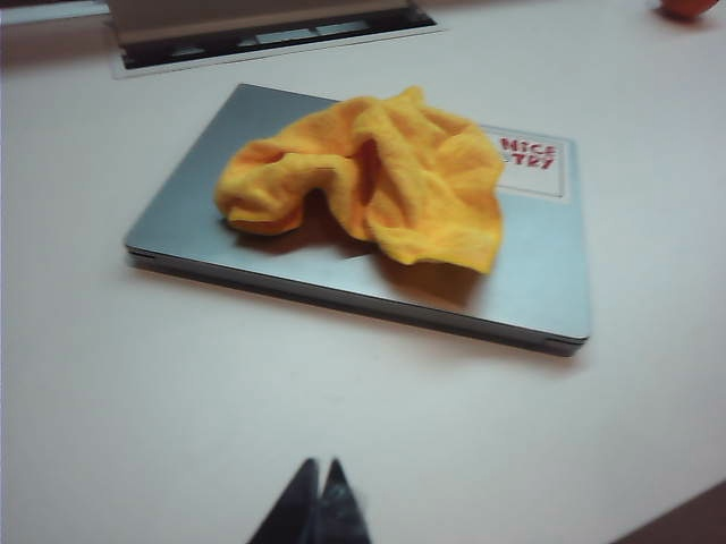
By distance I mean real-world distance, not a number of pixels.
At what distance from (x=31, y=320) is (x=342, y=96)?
13.72 inches

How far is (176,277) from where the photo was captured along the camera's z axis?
372 millimetres

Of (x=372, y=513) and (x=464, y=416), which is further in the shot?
(x=464, y=416)

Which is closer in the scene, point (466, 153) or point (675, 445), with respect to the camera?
point (675, 445)

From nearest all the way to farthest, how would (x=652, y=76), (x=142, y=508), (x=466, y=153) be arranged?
(x=142, y=508) < (x=466, y=153) < (x=652, y=76)

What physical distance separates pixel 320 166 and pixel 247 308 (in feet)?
0.36

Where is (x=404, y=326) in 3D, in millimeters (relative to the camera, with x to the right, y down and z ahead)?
(22, 37, 353)

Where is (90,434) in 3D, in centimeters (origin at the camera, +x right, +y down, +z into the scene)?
(-16.1, 9.2, 29.6)

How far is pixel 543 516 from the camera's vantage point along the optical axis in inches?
10.93

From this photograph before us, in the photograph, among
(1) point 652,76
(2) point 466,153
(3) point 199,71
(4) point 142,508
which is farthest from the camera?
(1) point 652,76

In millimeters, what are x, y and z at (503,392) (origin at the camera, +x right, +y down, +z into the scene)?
(82, 75, 324)

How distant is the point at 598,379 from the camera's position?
0.33 m

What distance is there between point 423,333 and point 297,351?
0.09 m

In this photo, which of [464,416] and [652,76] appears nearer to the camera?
[464,416]

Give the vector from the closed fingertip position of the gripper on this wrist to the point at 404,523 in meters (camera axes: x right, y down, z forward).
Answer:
(0.026, 0.094, 0.178)

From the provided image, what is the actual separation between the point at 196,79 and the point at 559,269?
0.41m

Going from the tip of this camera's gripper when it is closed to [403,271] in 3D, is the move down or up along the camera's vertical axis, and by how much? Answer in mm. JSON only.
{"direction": "up", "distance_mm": 39}

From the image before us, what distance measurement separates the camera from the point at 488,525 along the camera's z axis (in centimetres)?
27.3

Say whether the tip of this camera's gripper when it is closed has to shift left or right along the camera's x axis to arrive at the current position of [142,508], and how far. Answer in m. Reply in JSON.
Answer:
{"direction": "left", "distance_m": 0.112}

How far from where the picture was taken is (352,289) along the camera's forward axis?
34.4 cm

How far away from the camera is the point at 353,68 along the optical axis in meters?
0.57

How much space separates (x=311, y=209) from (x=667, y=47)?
0.54 m

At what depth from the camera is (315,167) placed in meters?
0.35

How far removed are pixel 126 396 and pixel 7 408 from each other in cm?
6.7

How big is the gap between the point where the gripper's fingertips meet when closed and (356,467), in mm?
208

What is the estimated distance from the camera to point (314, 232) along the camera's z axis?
1.236 feet

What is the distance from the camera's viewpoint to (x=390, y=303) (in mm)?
341
